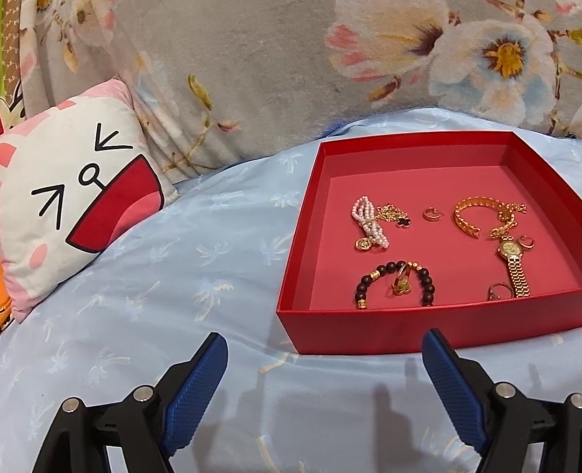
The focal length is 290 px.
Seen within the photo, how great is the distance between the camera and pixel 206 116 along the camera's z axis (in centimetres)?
45.4

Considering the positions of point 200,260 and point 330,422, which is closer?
point 330,422

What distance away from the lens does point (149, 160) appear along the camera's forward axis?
45.1cm

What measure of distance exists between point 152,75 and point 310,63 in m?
0.294

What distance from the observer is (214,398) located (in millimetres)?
157

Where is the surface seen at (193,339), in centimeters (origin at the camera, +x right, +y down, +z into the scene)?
(-7.9, 7.9, 20.6)

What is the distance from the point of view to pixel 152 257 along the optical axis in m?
0.333

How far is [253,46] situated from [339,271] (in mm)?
352

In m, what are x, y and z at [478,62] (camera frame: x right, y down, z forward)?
(0.254, -0.255, 0.287)

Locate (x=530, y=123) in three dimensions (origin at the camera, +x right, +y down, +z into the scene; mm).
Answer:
(377, -193, 315)

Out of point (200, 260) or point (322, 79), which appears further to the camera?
point (322, 79)

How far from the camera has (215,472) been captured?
4.45 inches

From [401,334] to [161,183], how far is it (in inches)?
17.89

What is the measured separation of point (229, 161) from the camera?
0.504 metres

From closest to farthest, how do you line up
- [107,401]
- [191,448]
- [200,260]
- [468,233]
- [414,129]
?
[191,448] → [107,401] → [468,233] → [200,260] → [414,129]

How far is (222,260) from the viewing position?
29.2cm

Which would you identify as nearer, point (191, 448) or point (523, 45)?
point (191, 448)

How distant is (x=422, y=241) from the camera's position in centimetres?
22.6

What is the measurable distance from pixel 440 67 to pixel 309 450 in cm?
45.3

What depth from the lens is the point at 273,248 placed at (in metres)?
0.284

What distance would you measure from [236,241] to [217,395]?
0.180 metres

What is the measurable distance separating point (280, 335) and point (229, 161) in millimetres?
388

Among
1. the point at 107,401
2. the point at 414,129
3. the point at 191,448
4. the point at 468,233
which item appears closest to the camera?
the point at 191,448
